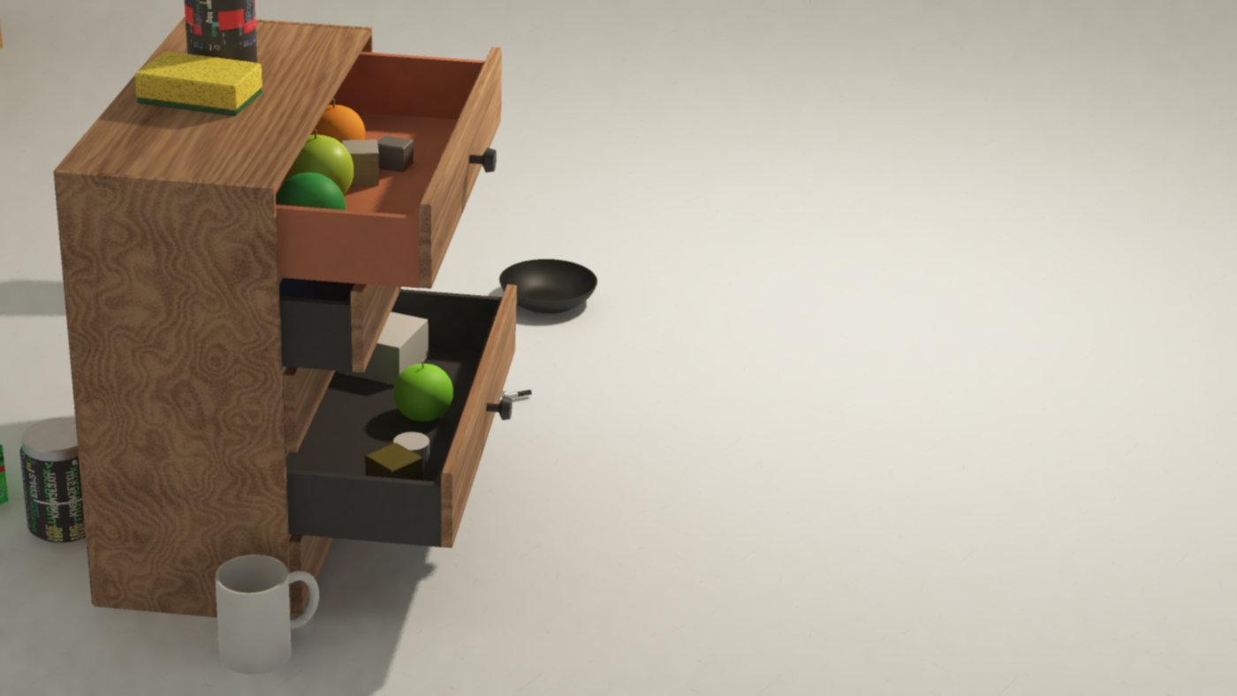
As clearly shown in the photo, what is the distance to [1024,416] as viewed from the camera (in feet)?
9.524

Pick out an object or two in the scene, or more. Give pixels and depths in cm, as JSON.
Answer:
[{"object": "block", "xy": [395, 153], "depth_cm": 247.7}, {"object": "bowl", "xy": [550, 284], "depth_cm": 317.9}]

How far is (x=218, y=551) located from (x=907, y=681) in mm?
751

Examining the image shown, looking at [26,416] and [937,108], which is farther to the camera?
[937,108]

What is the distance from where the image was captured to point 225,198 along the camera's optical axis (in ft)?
7.218

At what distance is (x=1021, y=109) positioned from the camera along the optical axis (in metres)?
3.878

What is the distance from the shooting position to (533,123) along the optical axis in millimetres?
3740

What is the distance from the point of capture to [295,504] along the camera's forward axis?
237.2 centimetres

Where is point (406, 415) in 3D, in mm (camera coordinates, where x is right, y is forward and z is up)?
(-246, 2593, -79)

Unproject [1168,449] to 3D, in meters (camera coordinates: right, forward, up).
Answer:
(0.700, 2.840, -0.129)

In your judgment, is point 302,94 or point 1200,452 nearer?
point 302,94

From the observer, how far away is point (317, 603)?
7.843 feet

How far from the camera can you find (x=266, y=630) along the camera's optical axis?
7.633 feet

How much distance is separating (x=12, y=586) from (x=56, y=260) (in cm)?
84.4

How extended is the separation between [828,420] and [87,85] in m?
1.607

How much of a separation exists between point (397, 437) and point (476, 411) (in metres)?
0.115

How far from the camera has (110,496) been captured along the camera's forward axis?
2.378m

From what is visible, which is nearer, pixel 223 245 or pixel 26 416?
pixel 223 245
